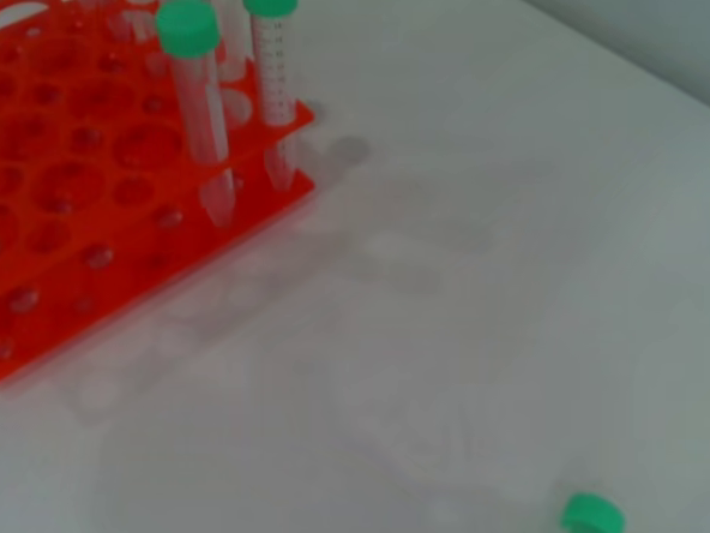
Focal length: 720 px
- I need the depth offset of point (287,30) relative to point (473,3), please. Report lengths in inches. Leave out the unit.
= -7.5
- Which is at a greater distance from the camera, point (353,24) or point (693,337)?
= point (353,24)
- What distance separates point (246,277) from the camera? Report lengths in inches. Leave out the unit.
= 13.6
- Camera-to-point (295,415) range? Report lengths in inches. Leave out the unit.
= 12.0
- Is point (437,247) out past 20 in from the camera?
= No
